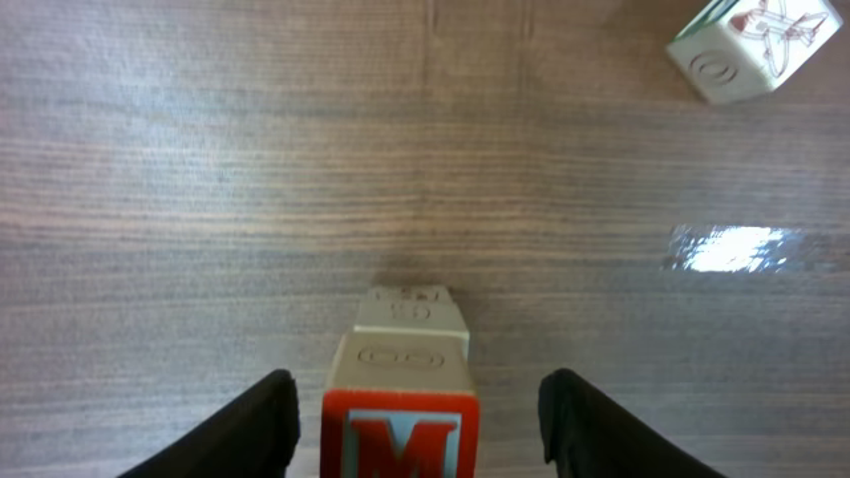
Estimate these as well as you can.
Question: With focus locked on the narrow pale wooden-cube tower at (400,405), does the white cube at (751,39) sit in front of the focus or behind the focus?
Answer: Behind the focus

Question: Put a dot at the midpoint of the narrow pale wooden-cube tower at (400,405) and the white cube at (751,39): is the narrow pale wooden-cube tower at (400,405) to the dot's left or right?
Answer: Left

Question: Which image half, right or left, should the arm drop a lid in so it shares a side with the white cube at (751,39)?
Answer: Right

